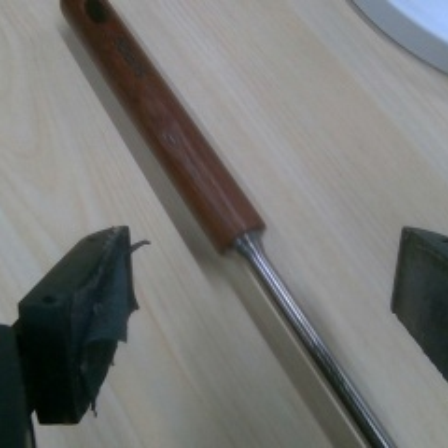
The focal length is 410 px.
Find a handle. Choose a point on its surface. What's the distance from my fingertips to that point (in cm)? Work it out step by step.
Where the fingertips would meet: pixel (259, 247), depth ≈ 11.2 cm
Handle: pixel (228, 219), depth ≈ 12.3 cm
Ahead = object depth − fingertip depth = 12.3 − 11.2 = 1.1 cm
Right of the fingertips ≈ -0.8 cm
Down from the fingertips ≈ -0.8 cm
Distance = √(ahead² + right² + down²) = √(1.1² + (-0.8)² + (-0.8)²) = 1.6 cm
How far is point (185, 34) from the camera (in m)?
0.171
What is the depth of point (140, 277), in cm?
13.2
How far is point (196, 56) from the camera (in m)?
0.167
